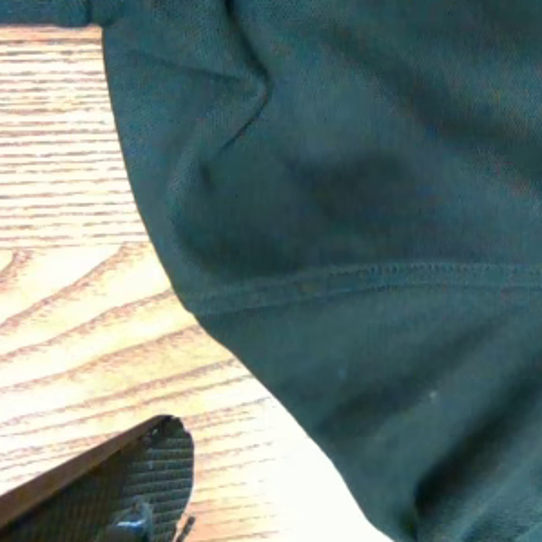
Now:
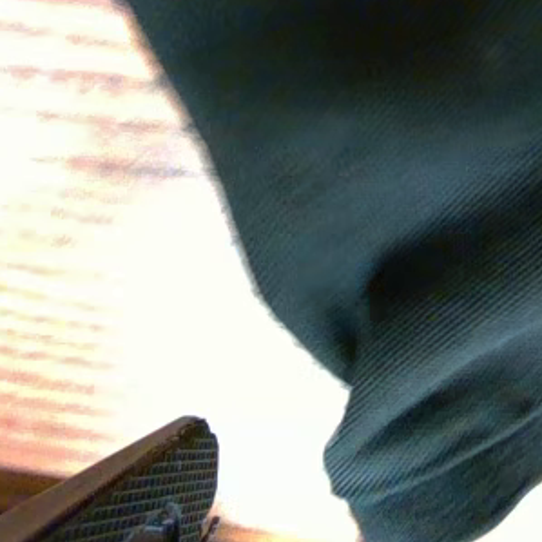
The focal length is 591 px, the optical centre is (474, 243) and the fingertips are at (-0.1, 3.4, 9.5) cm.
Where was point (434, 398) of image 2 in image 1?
out of view
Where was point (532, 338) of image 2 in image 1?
[499, 502]
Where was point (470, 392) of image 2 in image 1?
[477, 539]
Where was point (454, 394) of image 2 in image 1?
out of view
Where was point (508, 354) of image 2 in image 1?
[490, 514]
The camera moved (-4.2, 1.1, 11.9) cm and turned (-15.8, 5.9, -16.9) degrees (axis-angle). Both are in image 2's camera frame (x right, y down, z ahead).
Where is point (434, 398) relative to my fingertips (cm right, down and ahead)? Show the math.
In image 1: out of view, so can't triangulate
Depth by eye ≈ 10.4 cm
Right of the camera = (x − centre x) × depth ÷ focal length = (434 − 474) × 10.4 ÷ 591 = -0.7 cm
Down from the camera = (y − centre y) × depth ÷ focal length = (398 − 243) × 10.4 ÷ 591 = 2.7 cm
Offset = (right, down, depth) − fingertips = (-0.7, 2.7, 10.4) − (-0.1, 3.4, 9.5) = (-0.6, -0.7, 0.9) cm
Between the fingers? maybe
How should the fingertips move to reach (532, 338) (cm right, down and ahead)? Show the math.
In image 1: (499, 502)
Lens distortion: small
Without the rotation = (499, 502) rotated by (15.8, -5.9, 16.9) degrees = (391, 315)
Parallax in x = 391 − 532 = -141 px
Pixels from centre = 391 − 474 = -83 px
Depth = (focal length × move right − pixels from centre × move ahead) ÷ parallax = (591 × (-4.2) − (-83) × 11.9) ÷ (-141) = (-2482.2 − (-987.7)) ÷ (-141) = -1494.5 ÷ (-141) = 10.6 cm
Right of the camera = (x − centre x) × depth ÷ focal length = (532 − 474) × 10.6 ÷ 591 = 1.0 cm
Down from the camera = (y − centre y) × depth ÷ focal length = (338 − 243) × 10.6 ÷ 591 = 1.7 cm
Offset = (right, down, depth) − fingertips = (1.0, 1.7, 10.6) − (-0.1, 3.4, 9.5) = (1.1, -1.7, 1.1) cm
Between the fingers? no
